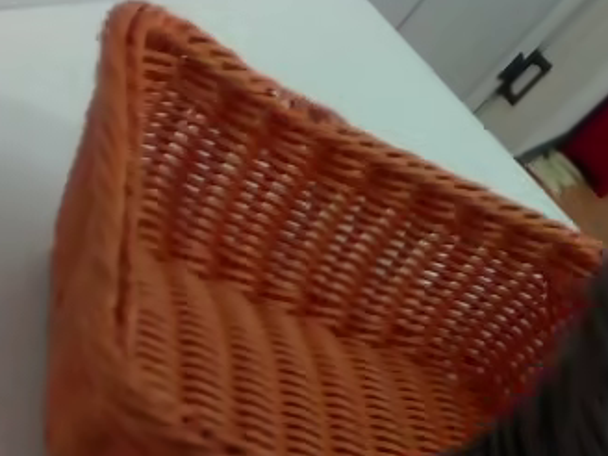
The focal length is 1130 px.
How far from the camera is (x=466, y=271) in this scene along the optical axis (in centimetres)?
50.2

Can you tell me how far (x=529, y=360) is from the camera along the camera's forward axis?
1.716 feet

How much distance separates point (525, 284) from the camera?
0.508 meters

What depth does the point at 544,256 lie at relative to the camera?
1.649ft
